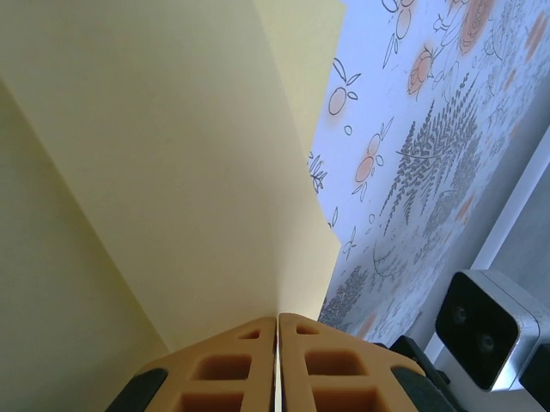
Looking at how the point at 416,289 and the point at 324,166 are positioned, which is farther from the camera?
the point at 416,289

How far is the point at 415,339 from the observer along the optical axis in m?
0.72

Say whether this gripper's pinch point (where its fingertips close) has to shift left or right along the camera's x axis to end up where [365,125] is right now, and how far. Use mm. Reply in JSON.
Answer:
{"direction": "right", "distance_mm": 31}

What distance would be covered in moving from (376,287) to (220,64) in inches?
8.68

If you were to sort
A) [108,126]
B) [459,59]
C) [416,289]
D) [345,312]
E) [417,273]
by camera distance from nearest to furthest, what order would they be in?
1. [108,126]
2. [459,59]
3. [345,312]
4. [417,273]
5. [416,289]

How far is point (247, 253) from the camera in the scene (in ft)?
0.28

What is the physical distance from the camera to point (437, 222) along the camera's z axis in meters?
0.33

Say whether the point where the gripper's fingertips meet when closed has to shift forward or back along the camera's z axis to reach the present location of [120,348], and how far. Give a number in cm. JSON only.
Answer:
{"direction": "back", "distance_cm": 2.0}

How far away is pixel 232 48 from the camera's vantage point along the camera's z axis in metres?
0.06

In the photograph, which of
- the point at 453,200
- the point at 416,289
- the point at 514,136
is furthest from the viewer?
the point at 514,136

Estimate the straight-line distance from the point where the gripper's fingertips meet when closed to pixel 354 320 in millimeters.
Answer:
164

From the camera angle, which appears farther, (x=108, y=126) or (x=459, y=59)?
(x=459, y=59)

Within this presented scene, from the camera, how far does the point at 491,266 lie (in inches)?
25.57

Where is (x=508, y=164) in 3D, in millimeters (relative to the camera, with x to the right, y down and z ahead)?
(434, -77, 613)

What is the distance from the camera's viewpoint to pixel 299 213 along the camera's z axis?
9.9 centimetres

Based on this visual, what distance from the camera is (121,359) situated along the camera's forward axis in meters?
0.07

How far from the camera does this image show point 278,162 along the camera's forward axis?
0.08 meters

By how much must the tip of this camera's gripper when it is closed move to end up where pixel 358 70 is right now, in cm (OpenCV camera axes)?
(2.3, -7.4, 0.4)

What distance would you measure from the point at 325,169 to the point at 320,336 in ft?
0.17

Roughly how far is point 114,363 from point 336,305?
13.4cm

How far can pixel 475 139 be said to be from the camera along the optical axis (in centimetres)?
28.9

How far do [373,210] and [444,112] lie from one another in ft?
0.24

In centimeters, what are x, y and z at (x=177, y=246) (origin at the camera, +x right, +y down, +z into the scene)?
(-1.9, 0.8, 7.0)

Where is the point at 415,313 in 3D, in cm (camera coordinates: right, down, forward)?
(24.8, 18.5, 57.7)

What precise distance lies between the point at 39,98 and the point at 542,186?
0.76 m

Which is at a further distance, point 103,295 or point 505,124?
point 505,124

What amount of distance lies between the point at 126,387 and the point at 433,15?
0.14 metres
